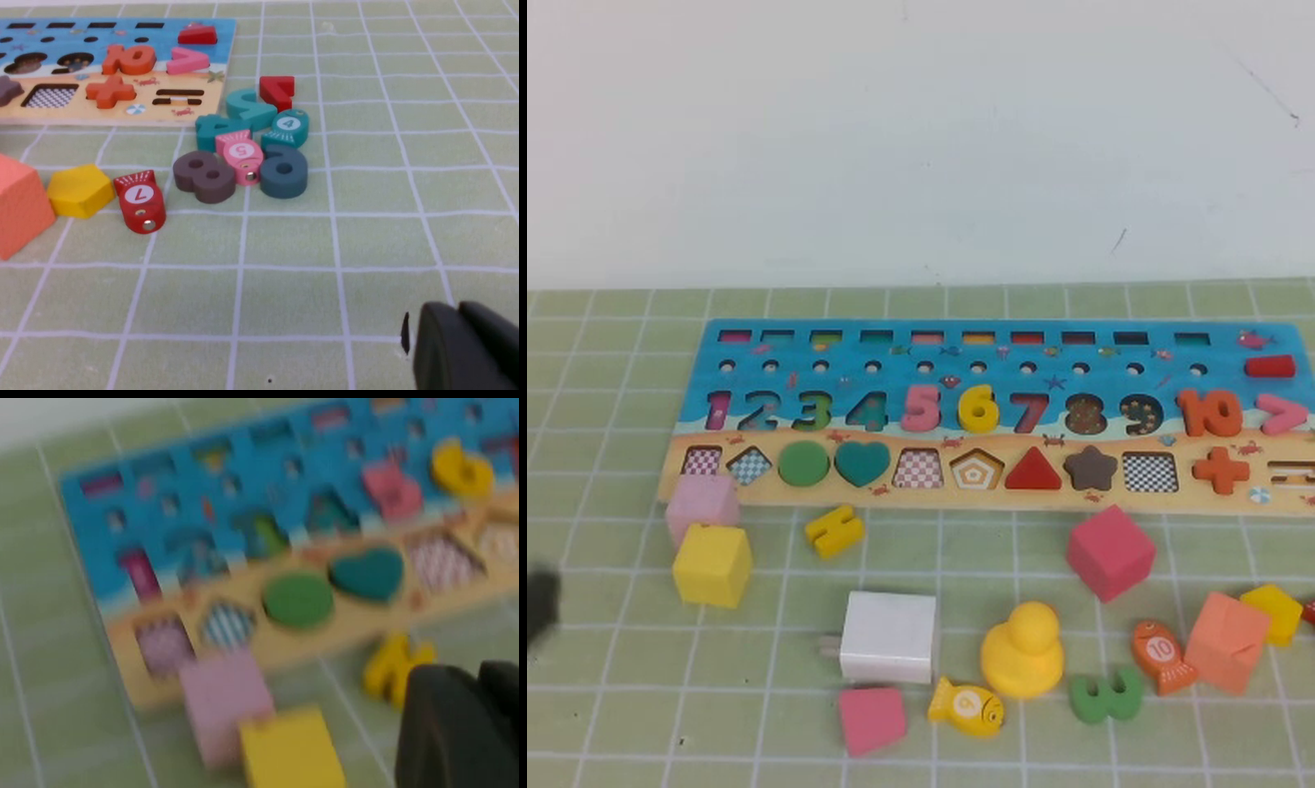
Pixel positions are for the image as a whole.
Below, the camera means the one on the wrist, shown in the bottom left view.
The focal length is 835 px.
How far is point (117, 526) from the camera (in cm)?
48.7
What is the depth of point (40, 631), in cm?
46.1
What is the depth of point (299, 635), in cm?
40.5
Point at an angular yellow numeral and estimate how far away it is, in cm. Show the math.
Location: (390, 661)
Edges: (373, 697), (412, 646)
Size in pixels = √((412 - 373)² + (697 - 646)²) = 64 px
Physical size ≈ 3.0 cm
Distance = focal length · physical size / size in pixels = 835 · 3.0 / 64 = 39.1 cm
